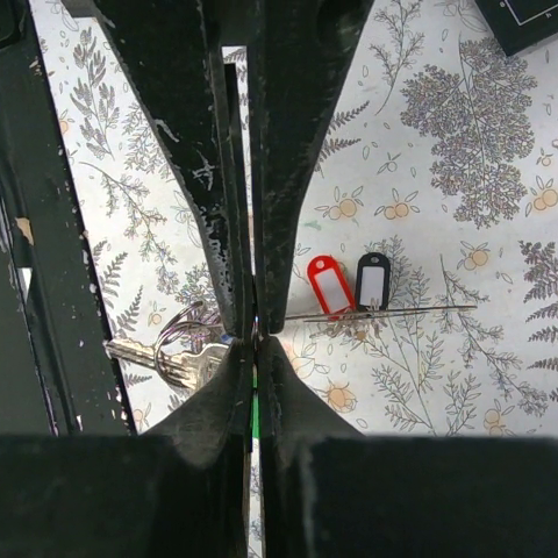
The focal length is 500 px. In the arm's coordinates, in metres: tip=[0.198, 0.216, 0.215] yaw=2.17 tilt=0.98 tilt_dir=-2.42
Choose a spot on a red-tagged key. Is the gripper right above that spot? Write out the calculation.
Red-tagged key: pixel (328, 281)
Where the gripper would land: (316, 336)
Offset right in the image ≈ 0.009 m
Offset up in the image ≈ 0.038 m
Image right, in the arm's axes = (cos(yaw), sin(yaw)) = (cos(2.17), sin(2.17)) = (-0.564, 0.826)
Image up, in the arm's axes = (-sin(yaw), cos(yaw)) = (-0.826, -0.564)
Move = offset right · image right + offset up · image up = 0.009 · (-0.564, 0.826) + 0.038 · (-0.826, -0.564) = (-0.036, -0.014) m
Goal = tip + move = (0.198, 0.216) + (-0.036, -0.014) = (0.162, 0.202) m
Distance to move = √((-0.036)² + (-0.014)²) = 0.039 m
Lined up (within 0.02 m)? 0.039 ≥ 0.02, so no
